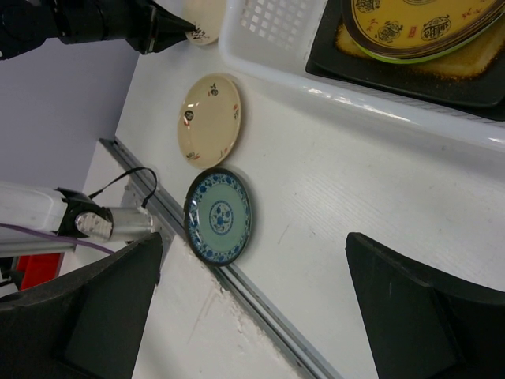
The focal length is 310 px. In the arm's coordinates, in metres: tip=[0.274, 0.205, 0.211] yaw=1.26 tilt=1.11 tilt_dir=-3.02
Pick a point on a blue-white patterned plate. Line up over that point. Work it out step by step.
Blue-white patterned plate: at (216, 204)
Spot straight below the gripper: (394, 230)
Gap right in the image ≈ -0.261 m
Gap up in the image ≈ 0.040 m
Image right, in the arm's axes = (cos(yaw), sin(yaw)) = (cos(1.26), sin(1.26)) = (0.306, 0.952)
Image up, in the arm's axes = (-sin(yaw), cos(yaw)) = (-0.952, 0.306)
Move = gap right * image right + gap up * image up = -0.261 * (0.306, 0.952) + 0.040 * (-0.952, 0.306) = (-0.118, -0.236) m
Goal = tip + move = (0.274, 0.205) + (-0.118, -0.236) = (0.156, -0.031) m
Distance to move = sqrt((-0.118)^2 + (-0.236)^2) = 0.264 m
Lined up to begin with (within 0.02 m)? 0.264 >= 0.02, so no
